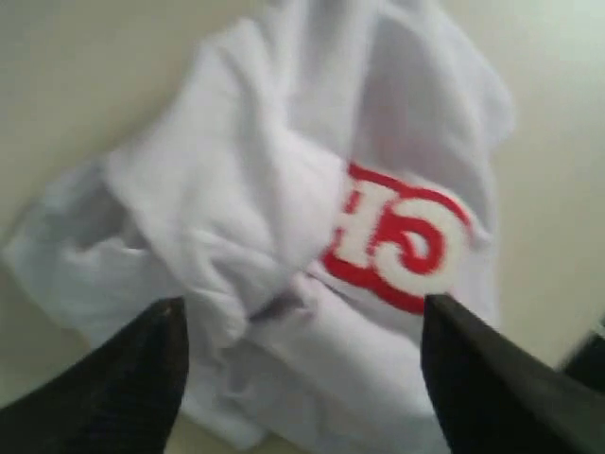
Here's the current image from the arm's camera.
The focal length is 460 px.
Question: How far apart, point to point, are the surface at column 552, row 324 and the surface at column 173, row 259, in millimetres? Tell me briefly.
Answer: Around 301 mm.

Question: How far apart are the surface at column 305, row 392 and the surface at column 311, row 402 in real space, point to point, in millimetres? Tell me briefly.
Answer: Somewhere around 9 mm.

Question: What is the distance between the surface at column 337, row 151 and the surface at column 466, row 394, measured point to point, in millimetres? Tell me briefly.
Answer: My estimate is 217 mm.

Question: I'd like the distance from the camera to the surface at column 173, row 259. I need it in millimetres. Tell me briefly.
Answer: I'd estimate 255 mm.

